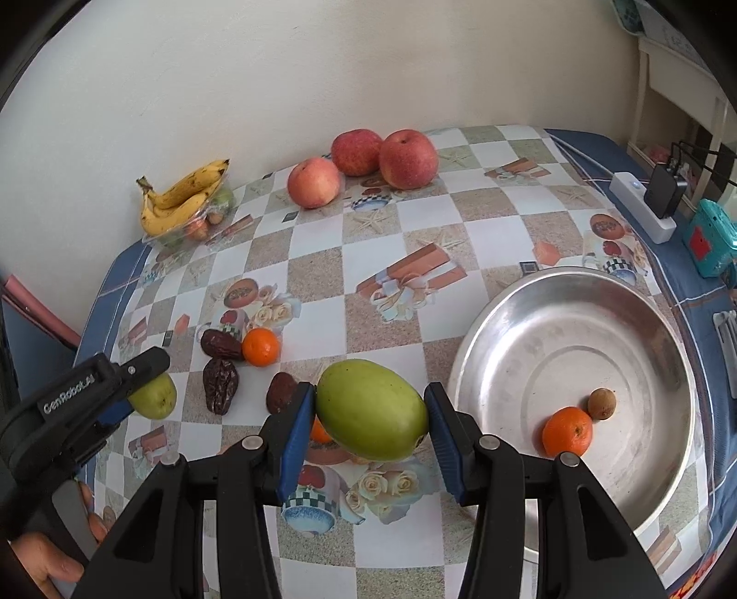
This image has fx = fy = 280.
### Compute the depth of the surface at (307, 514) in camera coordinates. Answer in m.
0.175 m

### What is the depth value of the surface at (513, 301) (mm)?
193 mm

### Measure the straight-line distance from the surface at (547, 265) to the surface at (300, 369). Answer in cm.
24.8 cm

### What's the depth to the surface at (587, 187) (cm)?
25.8 cm

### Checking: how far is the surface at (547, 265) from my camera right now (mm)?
224 mm

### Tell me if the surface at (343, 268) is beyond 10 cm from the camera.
yes

